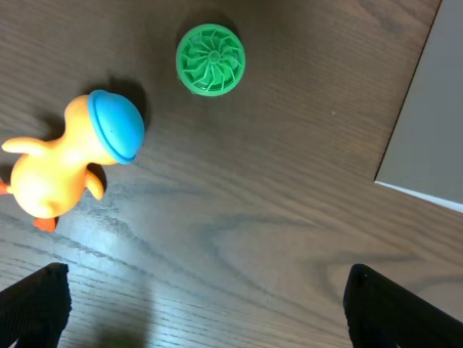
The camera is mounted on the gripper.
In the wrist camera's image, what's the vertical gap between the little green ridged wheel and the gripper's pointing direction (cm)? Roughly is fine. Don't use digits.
Four centimetres up.
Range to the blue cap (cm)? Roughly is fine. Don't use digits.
Twenty-two centimetres.
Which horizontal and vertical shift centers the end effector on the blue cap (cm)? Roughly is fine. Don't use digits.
Six centimetres to the left; one centimetre up.
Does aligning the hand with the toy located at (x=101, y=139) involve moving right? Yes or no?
No.
